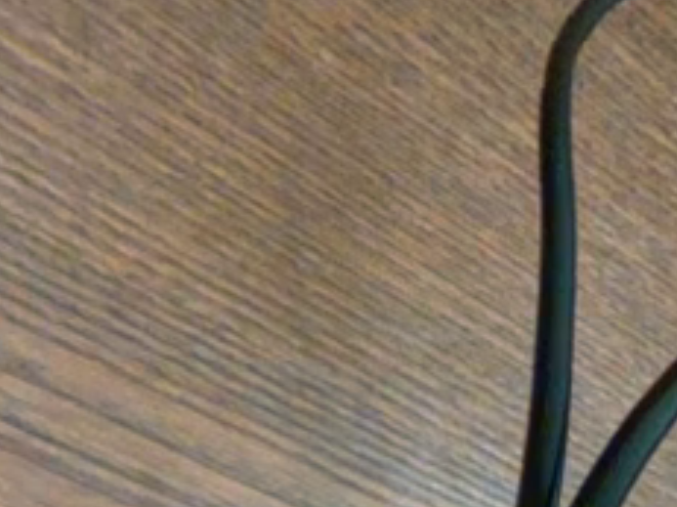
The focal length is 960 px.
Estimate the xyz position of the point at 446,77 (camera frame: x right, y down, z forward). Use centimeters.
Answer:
(1.8, -2.8, 15.7)

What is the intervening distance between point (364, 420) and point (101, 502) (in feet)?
0.148

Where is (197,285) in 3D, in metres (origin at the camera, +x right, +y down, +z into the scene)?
(-0.022, 0.005, 0.160)

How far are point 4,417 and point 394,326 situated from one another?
0.207ft

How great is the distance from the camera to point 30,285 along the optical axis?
0.158 meters

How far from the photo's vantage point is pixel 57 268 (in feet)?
0.519

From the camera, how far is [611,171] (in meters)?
0.161

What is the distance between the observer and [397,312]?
0.163 meters

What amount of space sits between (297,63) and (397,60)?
0.61 inches

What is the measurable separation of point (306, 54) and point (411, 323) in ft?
0.153

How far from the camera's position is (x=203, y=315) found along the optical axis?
161 millimetres

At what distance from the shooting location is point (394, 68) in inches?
6.15

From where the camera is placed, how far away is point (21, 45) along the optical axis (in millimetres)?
153

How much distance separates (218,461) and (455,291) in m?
0.049

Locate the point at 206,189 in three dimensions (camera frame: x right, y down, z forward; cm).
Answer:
(-2.0, -1.0, 15.8)

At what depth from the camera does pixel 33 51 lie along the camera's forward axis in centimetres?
15.3

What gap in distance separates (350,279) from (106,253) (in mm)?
38

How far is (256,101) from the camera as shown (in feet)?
0.512
